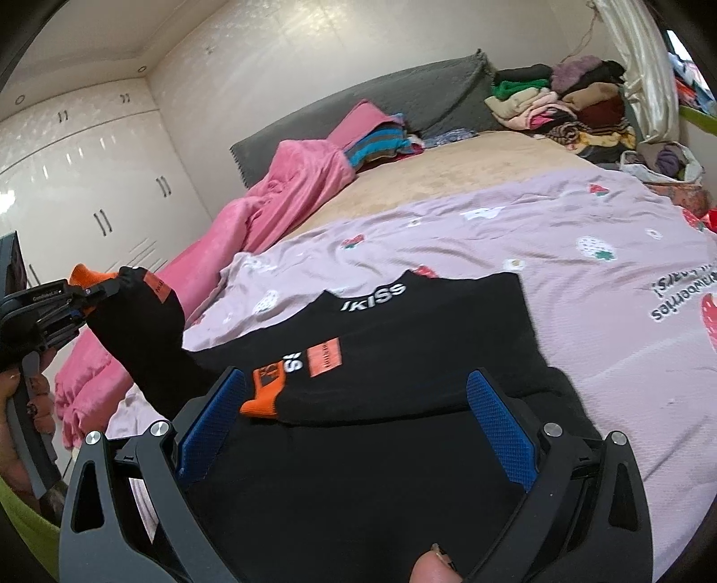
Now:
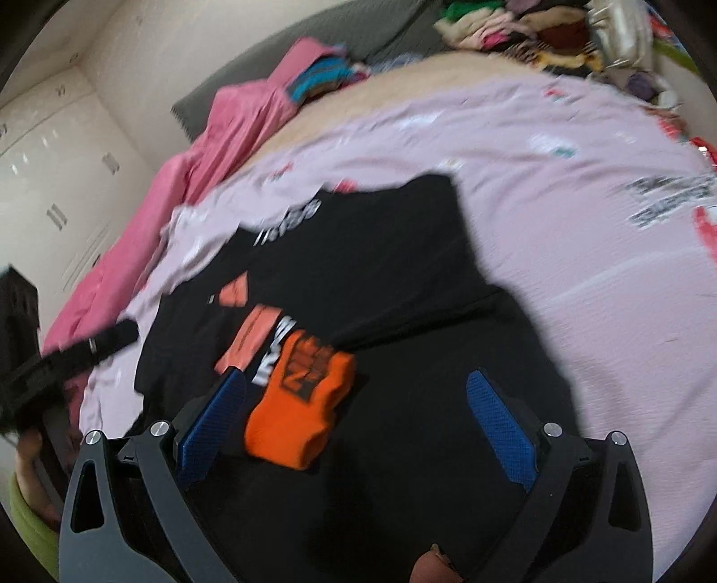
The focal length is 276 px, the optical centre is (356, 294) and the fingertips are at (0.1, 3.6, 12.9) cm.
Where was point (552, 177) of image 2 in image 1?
[596, 280]
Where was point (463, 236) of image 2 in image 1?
[526, 330]
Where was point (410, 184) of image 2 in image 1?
[485, 279]
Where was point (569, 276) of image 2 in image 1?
[600, 362]
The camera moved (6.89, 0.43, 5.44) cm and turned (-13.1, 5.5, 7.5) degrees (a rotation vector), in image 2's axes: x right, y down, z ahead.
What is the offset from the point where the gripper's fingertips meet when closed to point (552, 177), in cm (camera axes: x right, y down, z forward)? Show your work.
Same point in image 1: (596, 280)
Lens distortion: too large to triangulate
Depth ≈ 20.7 cm
Right of the camera ≈ 19.9 cm
Down from the camera ≈ -11.8 cm
From the fingertips = (right, down, depth) - fingertips = (19.9, -11.8, 20.7) - (0.1, 3.6, 12.9) = (19.8, -15.4, 7.8) cm
Would closing now pinch that exact spot? no
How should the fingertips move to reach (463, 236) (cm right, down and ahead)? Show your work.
Same point in image 1: (526, 330)
Lens distortion: too large to triangulate
Depth ≈ 19.5 cm
Right of the camera ≈ 8.1 cm
Down from the camera ≈ -4.5 cm
From the fingertips = (right, down, depth) - fingertips = (8.1, -4.5, 19.5) - (0.1, 3.6, 12.9) = (8.0, -8.1, 6.6) cm
Would closing now pinch that exact spot? no
